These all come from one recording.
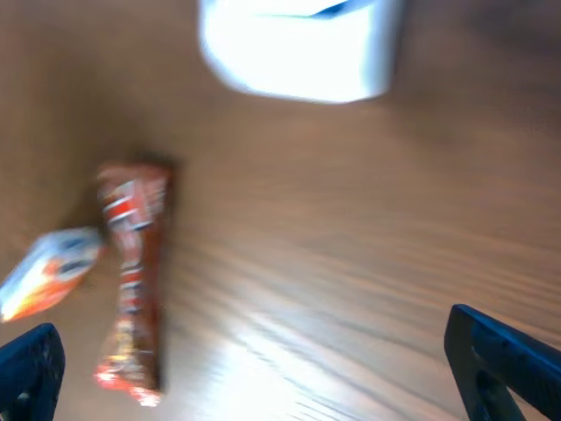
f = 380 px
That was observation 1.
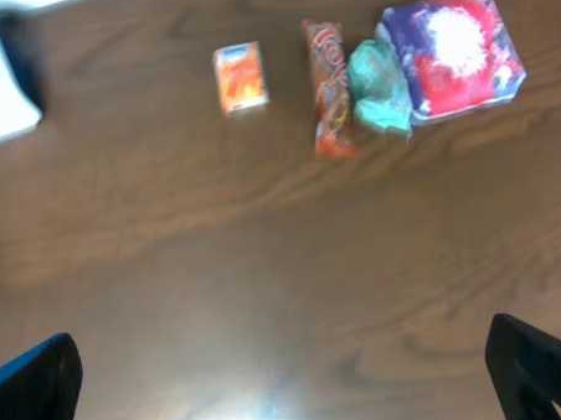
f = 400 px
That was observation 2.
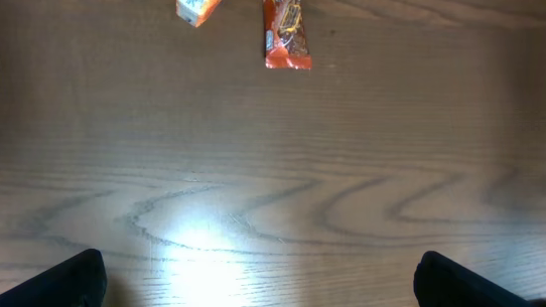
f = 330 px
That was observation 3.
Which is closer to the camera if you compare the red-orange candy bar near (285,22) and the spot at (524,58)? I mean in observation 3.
the red-orange candy bar near (285,22)
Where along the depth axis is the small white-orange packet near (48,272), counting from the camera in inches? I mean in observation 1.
9.7 inches
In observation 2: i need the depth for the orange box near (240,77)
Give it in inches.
18.7 inches
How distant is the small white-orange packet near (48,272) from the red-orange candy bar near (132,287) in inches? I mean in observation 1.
2.4 inches
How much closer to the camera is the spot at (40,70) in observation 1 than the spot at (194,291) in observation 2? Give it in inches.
5.6 inches
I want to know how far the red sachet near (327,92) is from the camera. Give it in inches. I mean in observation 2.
18.8 inches
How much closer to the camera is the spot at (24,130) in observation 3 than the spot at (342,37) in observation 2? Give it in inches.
8.6 inches
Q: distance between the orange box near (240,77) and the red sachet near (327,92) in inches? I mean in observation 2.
4.2 inches
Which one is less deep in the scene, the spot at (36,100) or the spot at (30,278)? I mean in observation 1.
the spot at (30,278)
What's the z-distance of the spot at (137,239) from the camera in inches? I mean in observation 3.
13.2 inches
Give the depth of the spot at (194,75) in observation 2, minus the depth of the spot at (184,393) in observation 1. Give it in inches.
9.1 inches
